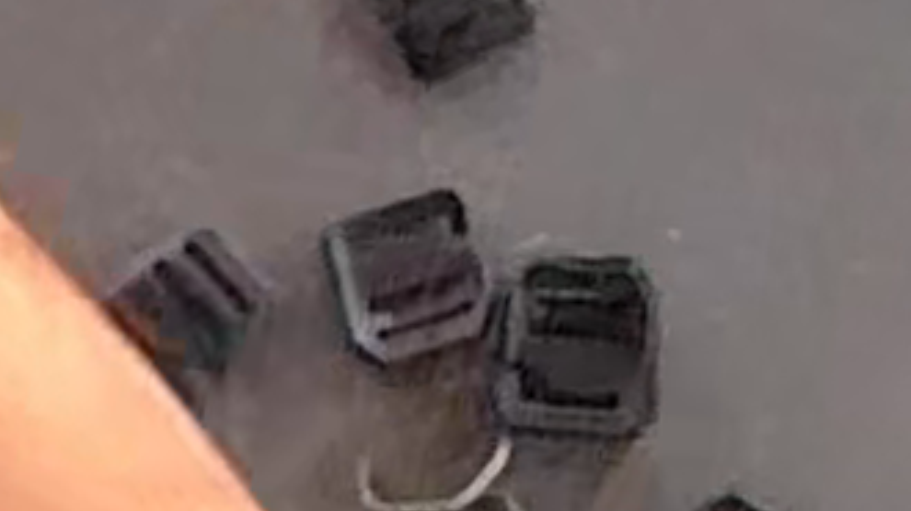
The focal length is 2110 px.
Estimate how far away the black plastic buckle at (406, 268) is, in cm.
43.6
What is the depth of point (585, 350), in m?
0.428
